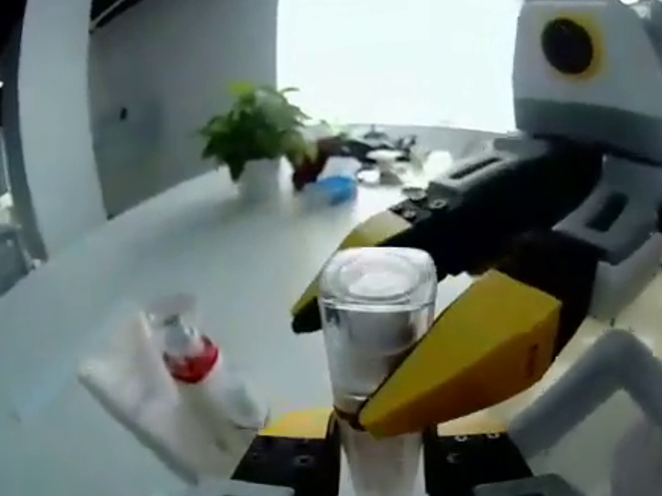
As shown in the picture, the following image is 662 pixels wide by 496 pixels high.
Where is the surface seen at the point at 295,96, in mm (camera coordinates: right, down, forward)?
(-130, -511, 1000)

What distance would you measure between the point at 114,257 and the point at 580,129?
874 millimetres

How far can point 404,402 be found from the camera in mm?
58

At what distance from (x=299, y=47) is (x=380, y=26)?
1.919 feet

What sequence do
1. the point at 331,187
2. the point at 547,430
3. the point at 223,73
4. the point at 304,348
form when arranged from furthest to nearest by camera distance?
the point at 223,73, the point at 331,187, the point at 304,348, the point at 547,430

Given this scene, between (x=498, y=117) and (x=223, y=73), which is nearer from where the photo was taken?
(x=498, y=117)

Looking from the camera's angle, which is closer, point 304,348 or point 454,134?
point 304,348

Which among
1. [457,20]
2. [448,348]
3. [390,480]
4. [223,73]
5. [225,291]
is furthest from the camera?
[223,73]

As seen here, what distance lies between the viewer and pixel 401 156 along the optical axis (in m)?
1.283

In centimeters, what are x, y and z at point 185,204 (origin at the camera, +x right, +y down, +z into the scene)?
(-49.6, -15.3, 101.4)

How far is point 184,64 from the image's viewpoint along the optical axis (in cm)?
215.8

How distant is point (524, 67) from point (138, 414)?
0.262m

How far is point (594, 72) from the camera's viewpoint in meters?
0.073

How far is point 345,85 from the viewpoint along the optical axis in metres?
2.033

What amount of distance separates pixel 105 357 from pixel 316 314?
12.8cm

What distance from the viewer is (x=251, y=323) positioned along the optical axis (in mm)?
437

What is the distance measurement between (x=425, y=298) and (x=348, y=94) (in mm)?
2256

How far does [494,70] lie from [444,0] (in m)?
0.592

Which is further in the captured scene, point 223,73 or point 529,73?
point 223,73

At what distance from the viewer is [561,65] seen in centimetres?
8.5

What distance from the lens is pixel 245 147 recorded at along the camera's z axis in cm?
85.2

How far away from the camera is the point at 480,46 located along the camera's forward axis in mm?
1634

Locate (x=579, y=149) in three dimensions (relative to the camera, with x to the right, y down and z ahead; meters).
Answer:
(0.099, -0.043, 0.098)
